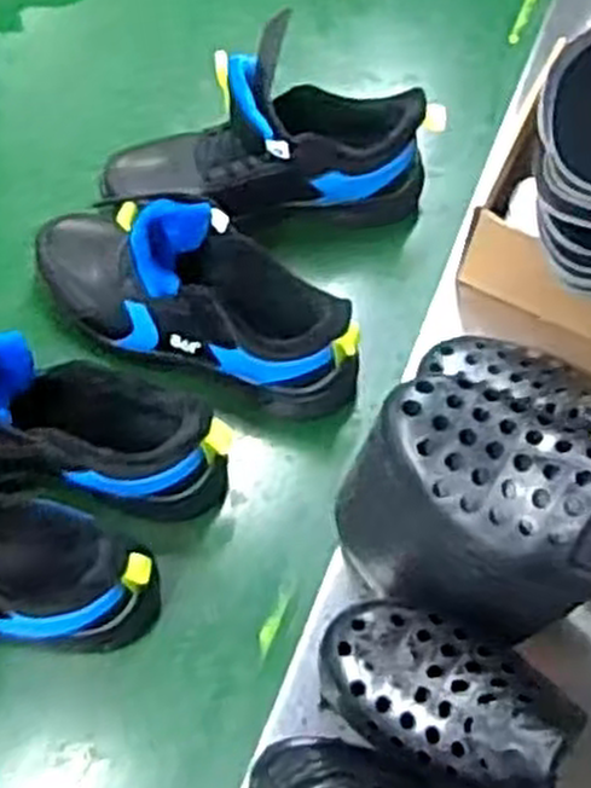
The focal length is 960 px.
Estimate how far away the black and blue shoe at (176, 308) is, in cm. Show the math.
Opposite edges: (36, 234), (359, 355)
Real span parallel to the image plane ≈ 27.3 cm
Apparent span = √((359 - 36)² + (355 - 234)²) = 345 px
Distance = focal length × real span / apparent span = 960 × 27.3 / 345 = 76.0 cm
